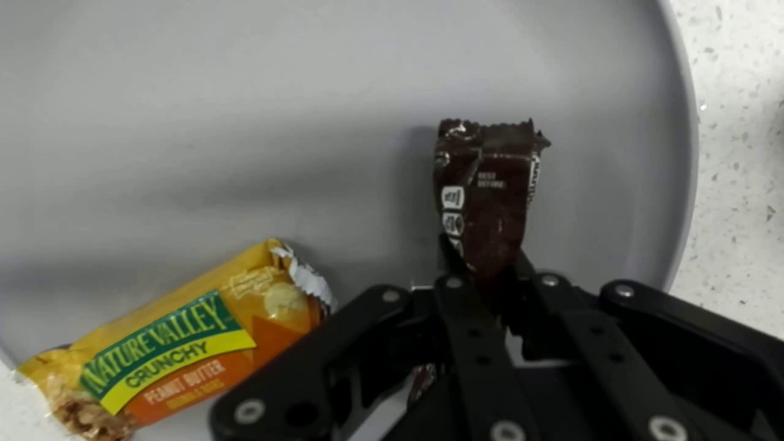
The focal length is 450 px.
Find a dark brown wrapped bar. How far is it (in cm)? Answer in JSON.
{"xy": [490, 165], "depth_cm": 12.8}
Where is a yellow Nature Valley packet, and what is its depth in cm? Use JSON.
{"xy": [178, 343], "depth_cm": 15.4}
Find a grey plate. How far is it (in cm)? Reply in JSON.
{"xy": [184, 123], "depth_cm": 15.5}
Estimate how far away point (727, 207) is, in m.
0.167
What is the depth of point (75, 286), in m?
0.177
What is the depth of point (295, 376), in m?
0.091
